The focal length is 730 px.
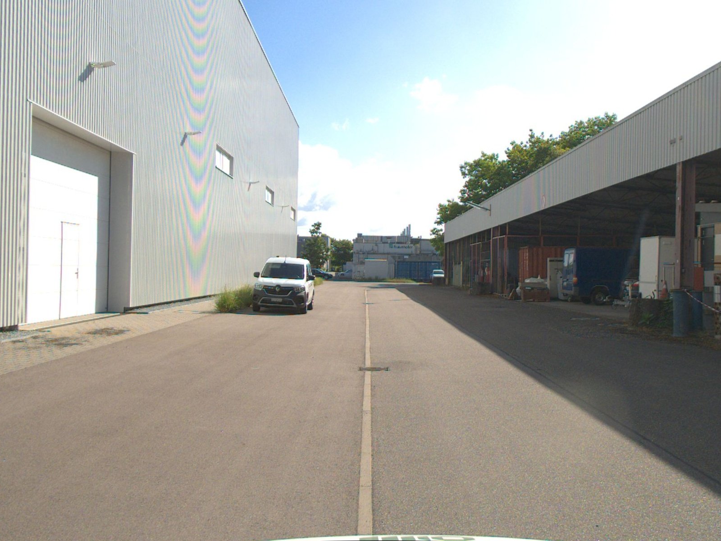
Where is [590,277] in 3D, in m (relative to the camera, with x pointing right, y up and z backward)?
(9.49, -0.28, -29.86)

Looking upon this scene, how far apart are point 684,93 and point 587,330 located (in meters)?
5.86

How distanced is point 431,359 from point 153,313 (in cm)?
1126

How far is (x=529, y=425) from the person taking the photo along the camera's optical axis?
727 centimetres

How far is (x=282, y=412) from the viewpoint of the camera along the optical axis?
7.92 m

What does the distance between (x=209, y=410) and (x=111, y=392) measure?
5.32ft

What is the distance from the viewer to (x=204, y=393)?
29.6 ft

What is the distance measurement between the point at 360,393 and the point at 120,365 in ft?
12.7

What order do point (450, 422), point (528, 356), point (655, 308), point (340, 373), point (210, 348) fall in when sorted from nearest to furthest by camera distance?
1. point (450, 422)
2. point (340, 373)
3. point (528, 356)
4. point (210, 348)
5. point (655, 308)

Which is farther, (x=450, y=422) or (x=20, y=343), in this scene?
(x=20, y=343)

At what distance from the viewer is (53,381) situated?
916 cm

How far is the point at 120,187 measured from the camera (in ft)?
69.3

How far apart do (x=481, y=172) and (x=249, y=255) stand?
40.5 metres

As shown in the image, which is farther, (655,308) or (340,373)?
(655,308)

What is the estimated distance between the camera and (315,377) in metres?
10.7

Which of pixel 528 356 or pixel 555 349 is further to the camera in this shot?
pixel 555 349

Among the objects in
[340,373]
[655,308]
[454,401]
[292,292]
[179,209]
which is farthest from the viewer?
[179,209]

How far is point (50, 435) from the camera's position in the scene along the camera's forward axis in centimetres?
644

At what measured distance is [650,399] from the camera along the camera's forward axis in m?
8.46

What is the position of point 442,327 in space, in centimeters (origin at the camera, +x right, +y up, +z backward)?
(218, -144, -1935)

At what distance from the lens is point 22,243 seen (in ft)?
47.2

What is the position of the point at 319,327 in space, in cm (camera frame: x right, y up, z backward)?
(-108, -144, -1935)

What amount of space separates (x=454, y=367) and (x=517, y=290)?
83.3ft
